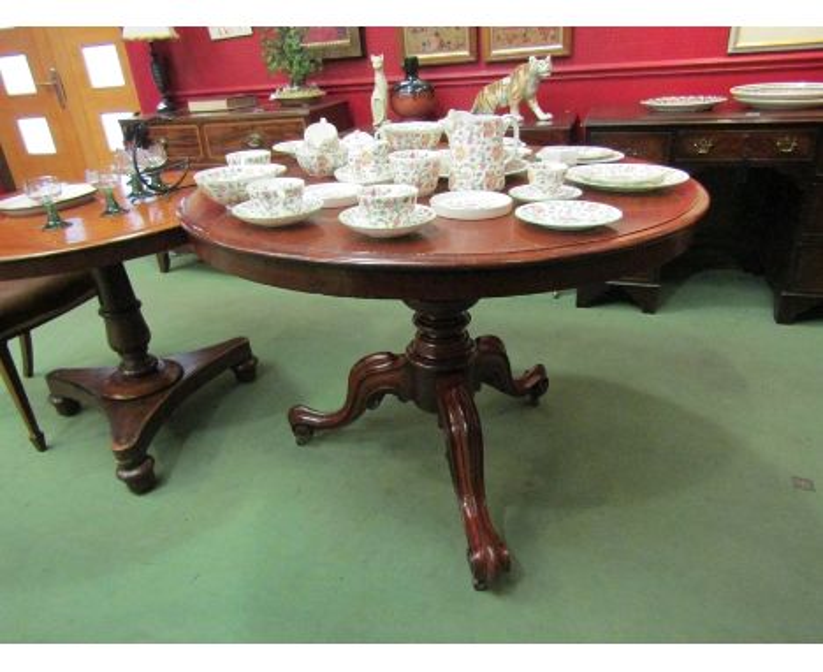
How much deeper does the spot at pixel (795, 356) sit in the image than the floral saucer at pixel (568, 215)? roughly 3.0 feet
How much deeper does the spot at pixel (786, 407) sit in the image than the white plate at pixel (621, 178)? roughly 1.7 feet
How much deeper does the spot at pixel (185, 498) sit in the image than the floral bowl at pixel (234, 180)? roughly 1.0 feet
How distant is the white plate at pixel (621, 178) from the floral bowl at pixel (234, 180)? roughly 2.4 feet
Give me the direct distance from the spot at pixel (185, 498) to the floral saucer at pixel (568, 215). roughly 3.6 feet
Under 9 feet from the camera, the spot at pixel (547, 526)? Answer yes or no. yes
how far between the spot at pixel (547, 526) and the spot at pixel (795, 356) roughly 3.4 feet
